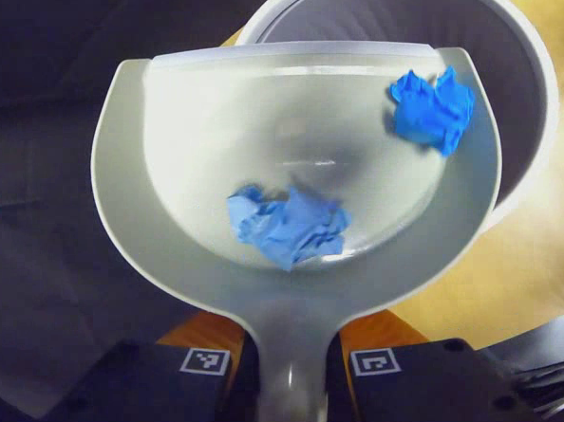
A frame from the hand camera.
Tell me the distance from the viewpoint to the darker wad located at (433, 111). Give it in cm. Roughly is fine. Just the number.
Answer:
13
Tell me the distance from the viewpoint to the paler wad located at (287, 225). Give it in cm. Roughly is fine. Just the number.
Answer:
14
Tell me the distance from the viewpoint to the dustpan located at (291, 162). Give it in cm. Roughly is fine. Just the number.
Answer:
15
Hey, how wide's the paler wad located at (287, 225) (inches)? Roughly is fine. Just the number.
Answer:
2
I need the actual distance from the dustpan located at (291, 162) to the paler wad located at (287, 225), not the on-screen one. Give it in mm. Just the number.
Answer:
35
